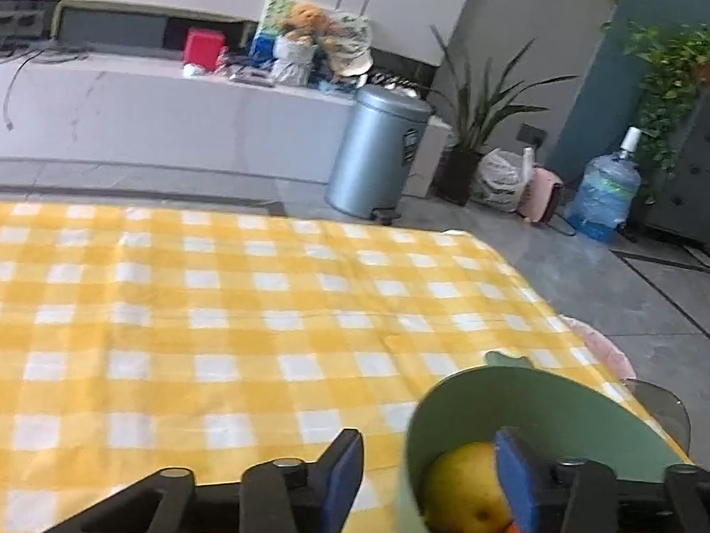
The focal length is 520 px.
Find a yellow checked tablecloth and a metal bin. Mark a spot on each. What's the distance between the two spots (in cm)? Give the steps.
Yellow checked tablecloth: pixel (151, 325), depth: about 34.0 cm
Metal bin: pixel (377, 152), depth: about 152.5 cm
Offset across the image: about 50.8 cm
Depth offset = 152.5 - 34.0 = 118.5 cm
Total distance = sqrt(offset across the image^2 + depth offset^2) = sqrt(50.8^2 + 118.5^2) = 128.9 cm
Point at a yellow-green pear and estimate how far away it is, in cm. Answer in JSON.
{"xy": [464, 496], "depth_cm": 26.1}
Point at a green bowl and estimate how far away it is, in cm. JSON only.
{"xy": [540, 409], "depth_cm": 32.8}
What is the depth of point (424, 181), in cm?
192.9
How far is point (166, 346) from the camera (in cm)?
32.9
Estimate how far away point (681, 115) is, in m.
2.318
